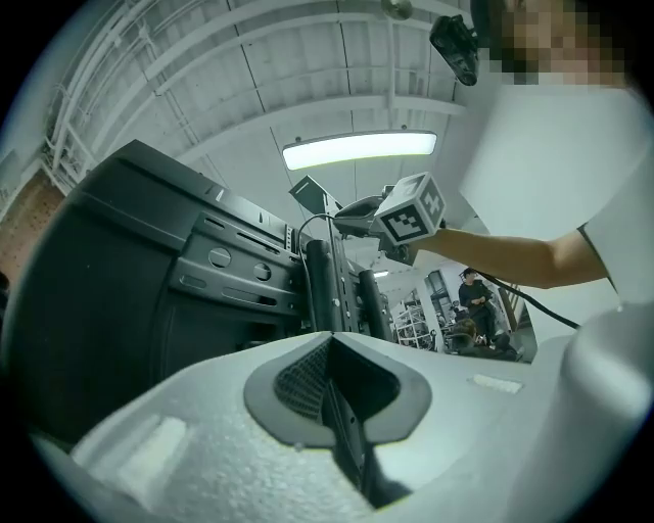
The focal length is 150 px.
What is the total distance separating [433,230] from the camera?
18.0 cm

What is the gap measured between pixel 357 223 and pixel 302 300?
0.553 feet

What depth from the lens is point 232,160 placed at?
120.6 centimetres

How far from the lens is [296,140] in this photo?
1.167 m

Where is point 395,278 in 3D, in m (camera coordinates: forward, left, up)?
(4.215, -1.887, -0.526)

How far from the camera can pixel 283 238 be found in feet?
1.368

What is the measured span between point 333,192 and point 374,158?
1.952 feet

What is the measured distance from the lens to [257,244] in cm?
23.7

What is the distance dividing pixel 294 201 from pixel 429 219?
1.807 m

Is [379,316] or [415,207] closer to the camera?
[415,207]

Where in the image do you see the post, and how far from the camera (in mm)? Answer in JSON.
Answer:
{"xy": [319, 285], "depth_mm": 259}

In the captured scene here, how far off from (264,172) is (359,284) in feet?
5.106

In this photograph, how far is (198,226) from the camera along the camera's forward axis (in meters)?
0.167

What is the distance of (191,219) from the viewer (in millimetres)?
233

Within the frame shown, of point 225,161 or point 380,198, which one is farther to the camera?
point 225,161

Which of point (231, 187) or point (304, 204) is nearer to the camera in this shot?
point (304, 204)

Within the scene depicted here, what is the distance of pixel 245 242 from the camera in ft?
0.722

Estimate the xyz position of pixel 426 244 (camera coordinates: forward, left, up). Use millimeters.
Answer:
(250, -173, 28)
